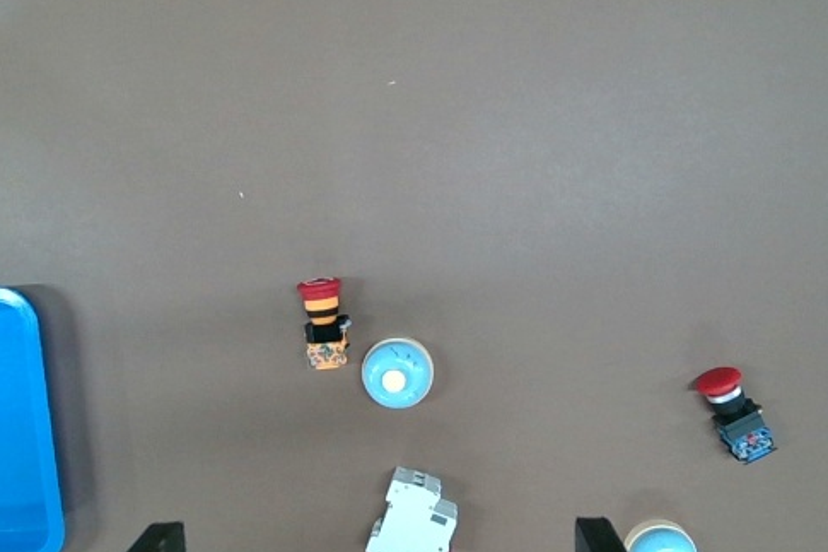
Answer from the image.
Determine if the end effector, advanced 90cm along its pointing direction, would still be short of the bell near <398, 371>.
no
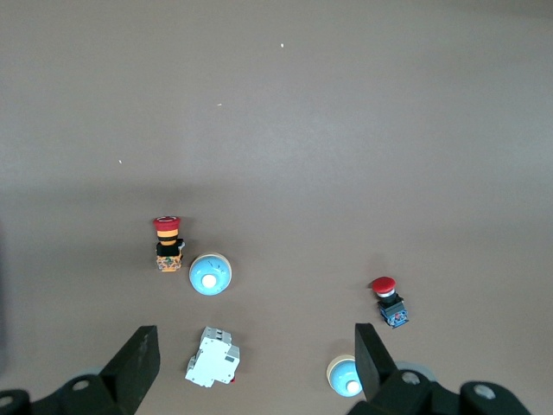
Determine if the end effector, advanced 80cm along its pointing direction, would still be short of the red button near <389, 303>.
no
